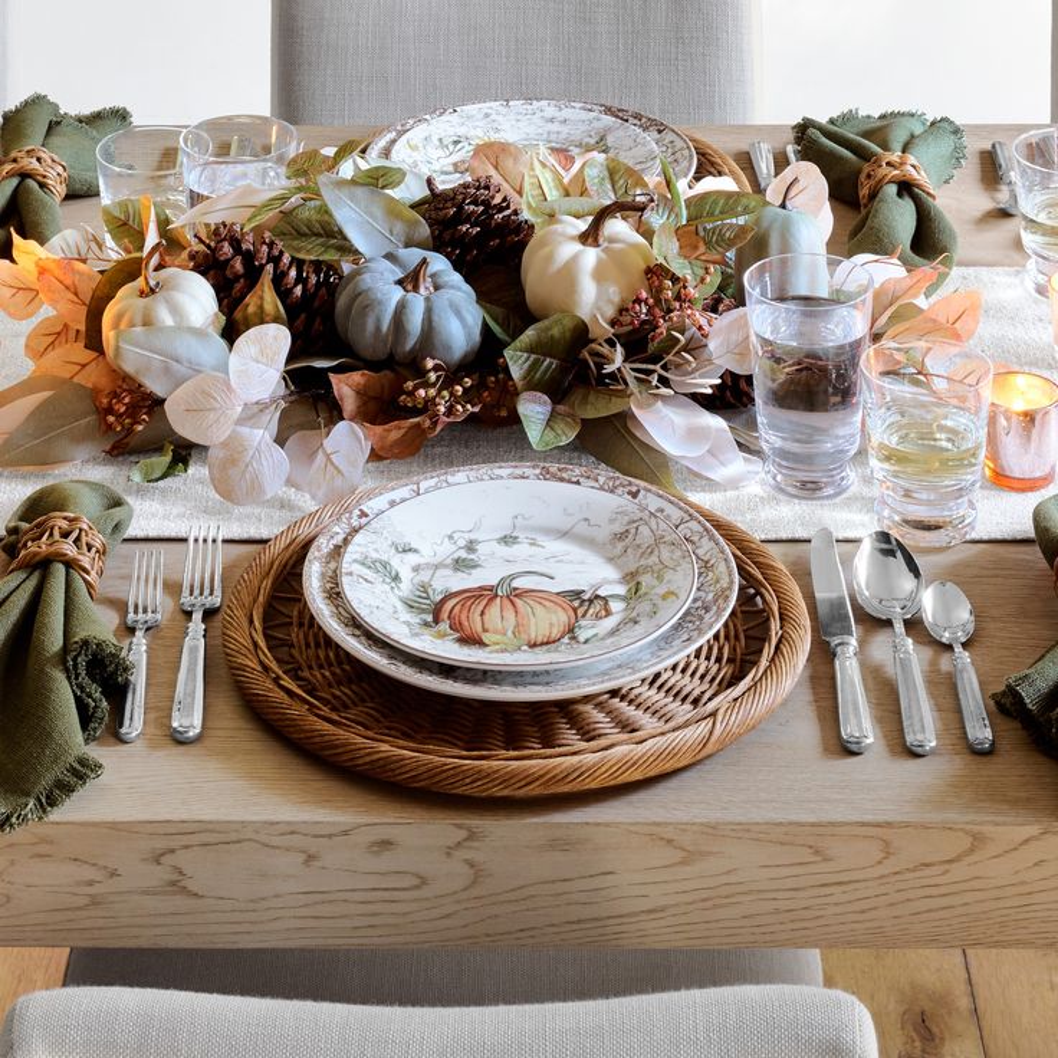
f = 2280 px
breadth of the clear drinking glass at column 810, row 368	7 centimeters
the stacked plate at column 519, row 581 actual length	27 centimeters
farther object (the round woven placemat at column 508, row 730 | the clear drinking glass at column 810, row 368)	the clear drinking glass
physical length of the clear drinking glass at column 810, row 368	17 centimeters
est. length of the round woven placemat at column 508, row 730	33 centimeters
